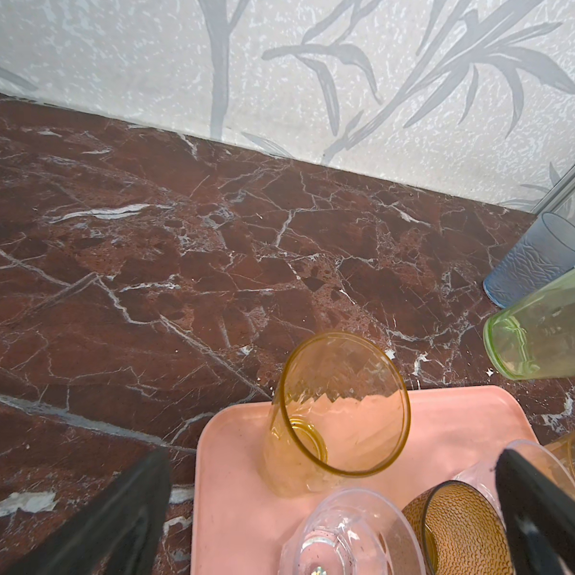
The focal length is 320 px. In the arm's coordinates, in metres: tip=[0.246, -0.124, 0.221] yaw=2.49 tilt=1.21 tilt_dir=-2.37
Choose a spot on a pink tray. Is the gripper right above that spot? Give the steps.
Pink tray: at (467, 422)
Spot straight below the gripper: (232, 546)
Error right in the image ≈ 0.249 m
Error up in the image ≈ 0.113 m
Image right, in the arm's axes = (cos(yaw), sin(yaw)) = (cos(2.49), sin(2.49)) = (-0.795, 0.606)
Image up, in the arm's axes = (-sin(yaw), cos(yaw)) = (-0.606, -0.795)
Move = error right × image right + error up × image up = 0.249 × (-0.795, 0.606) + 0.113 × (-0.606, -0.795) = (-0.266, 0.061) m
Target = tip + move = (0.246, -0.124) + (-0.266, 0.061) = (-0.020, -0.063) m
Distance to move = √((-0.266)² + 0.061²) = 0.273 m
Lined up (within 0.02 m)? 0.273 ≥ 0.02, so no
